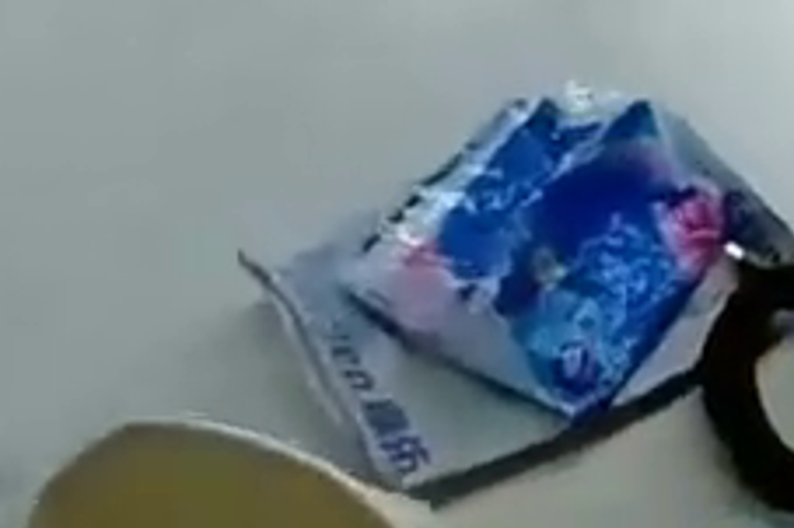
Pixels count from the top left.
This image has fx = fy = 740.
Please work out how wide the blue crinkly plastic tissue pack is.
109 millimeters

